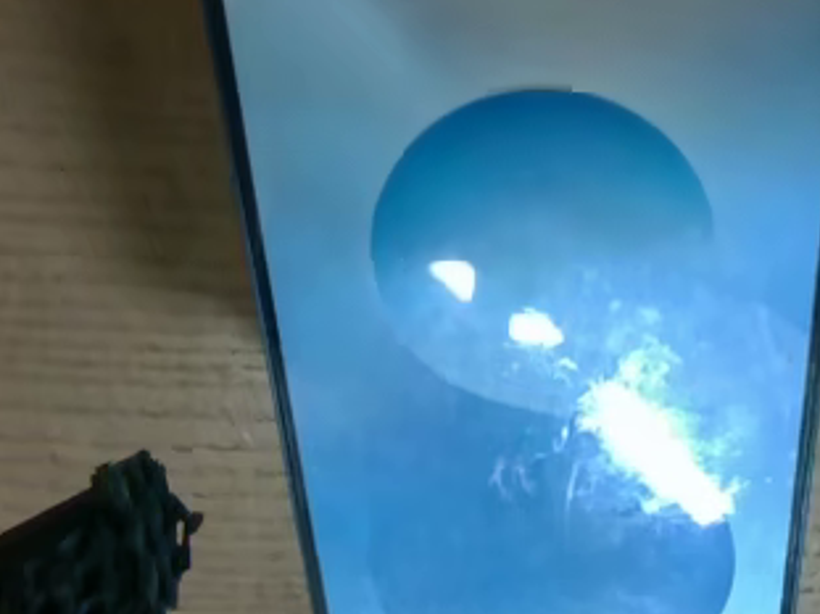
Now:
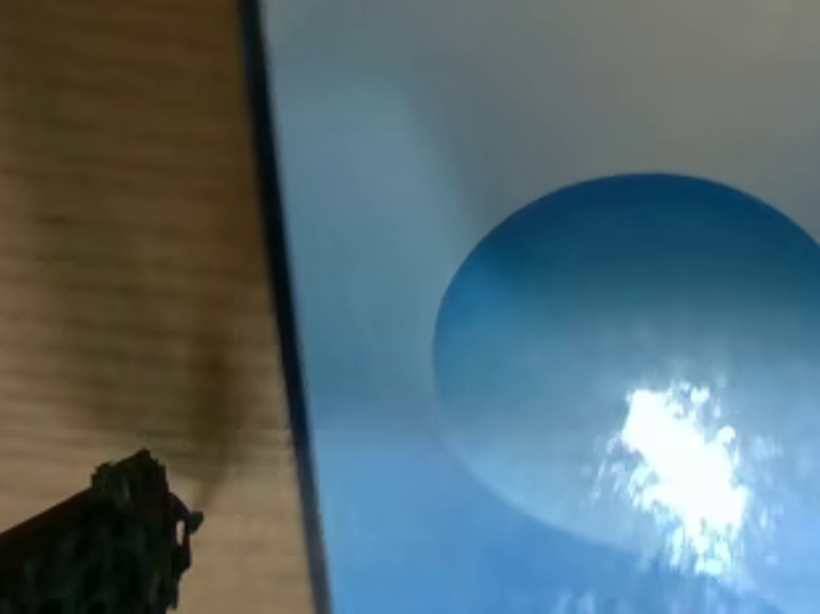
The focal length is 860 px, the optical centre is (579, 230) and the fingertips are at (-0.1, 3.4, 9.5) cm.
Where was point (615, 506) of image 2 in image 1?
[533, 380]
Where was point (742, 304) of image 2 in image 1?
[617, 198]
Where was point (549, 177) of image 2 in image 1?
[453, 96]
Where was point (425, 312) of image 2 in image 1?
[363, 217]
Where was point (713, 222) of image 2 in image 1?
[587, 128]
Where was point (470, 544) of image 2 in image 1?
[417, 421]
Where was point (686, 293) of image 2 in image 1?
[571, 191]
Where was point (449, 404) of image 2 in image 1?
[389, 298]
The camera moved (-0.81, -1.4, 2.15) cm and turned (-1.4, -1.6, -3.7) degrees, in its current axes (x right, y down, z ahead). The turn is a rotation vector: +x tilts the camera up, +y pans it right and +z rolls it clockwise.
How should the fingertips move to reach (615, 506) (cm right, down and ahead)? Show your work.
Same point in image 1: (533, 380)
Lens distortion: small
Without the rotation = (533, 380) rotated by (1.4, 1.6, 3.7) degrees = (548, 356)
Disparity in y = 356 − 506 = -150 px
Pixels from centre = 356 − 230 = 126 px
Depth = (focal length × move down − pixels from centre × move ahead) ÷ disparity = (860 × (-1.4) − 126 × 2.15) ÷ (-150) = (-1204 − 270.9) ÷ (-150) = -1474.9 ÷ (-150) = 9.8 cm
Right of the camera = (x − centre x) × depth ÷ focal length = (615 − 579) × 9.8 ÷ 860 = 0.4 cm
Down from the camera = (y − centre y) × depth ÷ focal length = (506 − 230) × 9.8 ÷ 860 = 3.1 cm
Offset = (right, down, depth) − fingertips = (0.4, 3.1, 9.8) − (-0.1, 3.4, 9.5) = (0.5, -0.3, 0.3) cm
Would the fingertips close on that exact spot? yes
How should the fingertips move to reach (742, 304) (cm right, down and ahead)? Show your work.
Same point in image 1: (617, 198)
Lens distortion: small
Without the rotation = (617, 198) rotated by (1.4, 1.6, 3.7) degrees = (644, 180)
Disparity in y = 180 − 304 = -124 px
Pixels from centre = 180 − 230 = -50 px
Depth = (focal length × move down − pixels from centre × move ahead) ÷ disparity = (860 × (-1.4) − (-50) × 2.15) ÷ (-124) = (-1204 − (-107.5)) ÷ (-124) = -1096.5 ÷ (-124) = 8.8 cm
Right of the camera = (x − centre x) × depth ÷ focal length = (742 − 579) × 8.8 ÷ 860 = 1.7 cm
Down from the camera = (y − centre y) × depth ÷ focal length = (304 − 230) × 8.8 ÷ 860 = 0.8 cm
Offset = (right, down, depth) − fingertips = (1.7, 0.8, 8.8) − (-0.1, 3.4, 9.5) = (1.8, -2.6, -0.7) cm
Would the fingertips close on that exact spot? no
